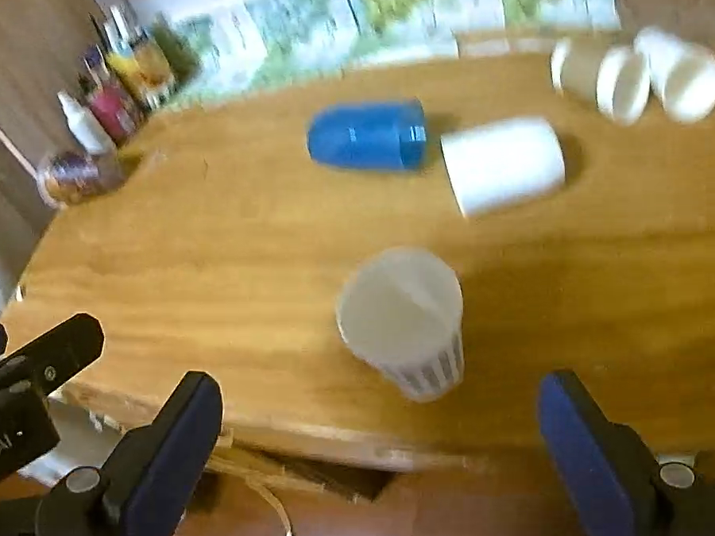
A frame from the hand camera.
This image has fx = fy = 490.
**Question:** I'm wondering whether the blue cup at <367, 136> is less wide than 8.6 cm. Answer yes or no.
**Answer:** yes

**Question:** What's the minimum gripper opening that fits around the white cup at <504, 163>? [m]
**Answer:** ~0.067 m

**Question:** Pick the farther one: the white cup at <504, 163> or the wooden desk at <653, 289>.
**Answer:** the white cup

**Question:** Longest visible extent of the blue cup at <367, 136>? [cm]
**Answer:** ~11.5 cm

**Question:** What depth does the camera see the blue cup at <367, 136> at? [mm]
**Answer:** ~433 mm

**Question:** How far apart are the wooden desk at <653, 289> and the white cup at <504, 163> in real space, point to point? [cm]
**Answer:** ~15.1 cm

